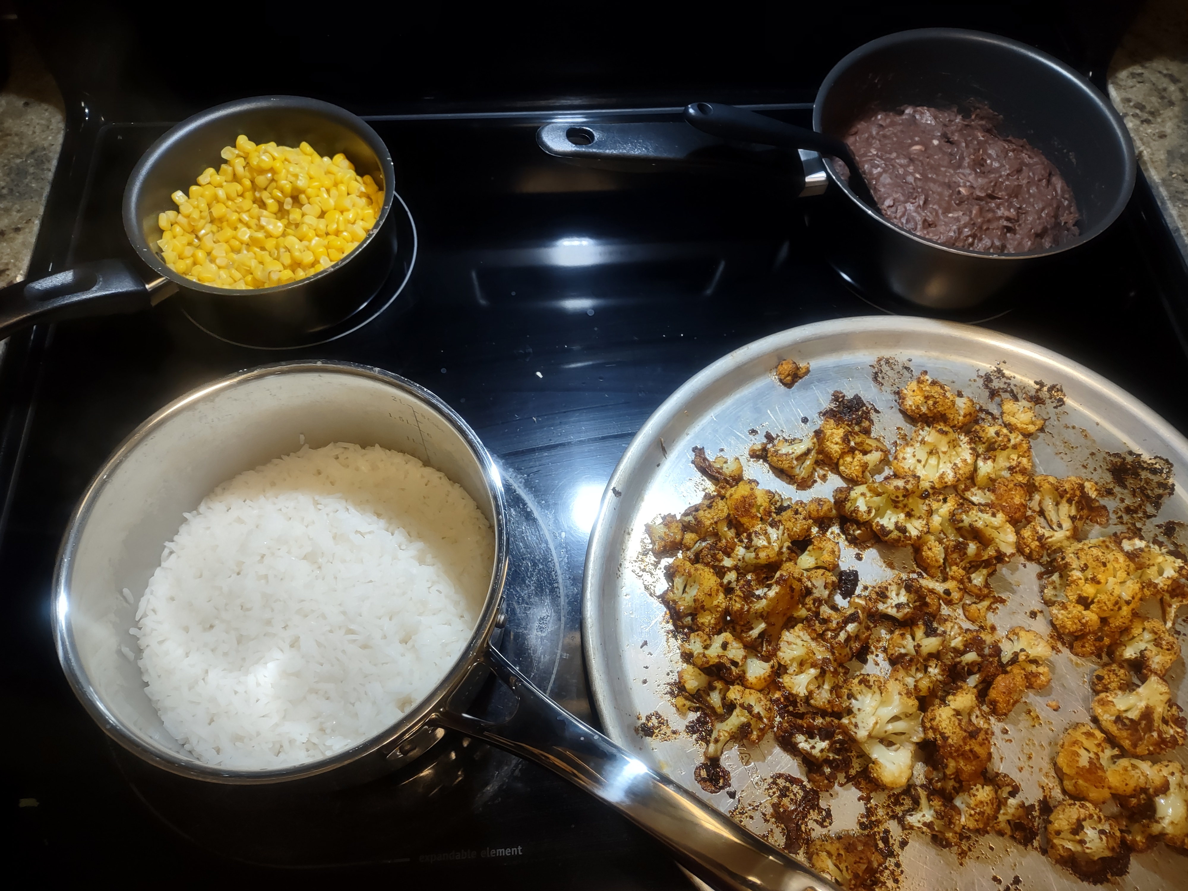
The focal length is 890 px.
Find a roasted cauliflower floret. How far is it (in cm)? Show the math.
Location: (883, 726)
Opposite edges: (867, 675), (901, 787)
Size in pixels = √((901 - 867)² + (787 - 675)²) = 117 px
Actual size ≈ 5.3 cm
Distance = focal length · actual size / size in pixels = 890 · 5.3 / 117 = 40.3 cm
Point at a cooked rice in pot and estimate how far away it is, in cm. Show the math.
Location: (310, 604)
Opposite edges: (161, 711), (467, 497)
Size in pixels = √((467 - 161)² + (711 - 497)²) = 373 px
Actual size ≈ 16.8 cm
Distance = focal length · actual size / size in pixels = 890 · 16.8 / 373 = 40.1 cm
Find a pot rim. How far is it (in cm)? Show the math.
Location: (354, 750)
Opposite edges: (62, 664), (504, 504)
Size in pixels = √((504 - 62)² + (664 - 504)²) = 470 px
Actual size ≈ 17.9 cm
Distance = focal length · actual size / size in pixels = 890 · 17.9 / 470 = 33.9 cm
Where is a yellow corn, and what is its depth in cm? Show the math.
Location: (269, 216)
Opposite edges: (157, 243), (383, 190)
Size in pixels = √((383 - 157)² + (243 - 190)²) = 232 px
Actual size ≈ 12.8 cm
Distance = focal length · actual size / size in pixels = 890 · 12.8 / 232 = 49.1 cm
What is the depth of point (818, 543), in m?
0.44
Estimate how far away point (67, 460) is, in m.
0.47
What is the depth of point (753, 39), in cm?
53.6
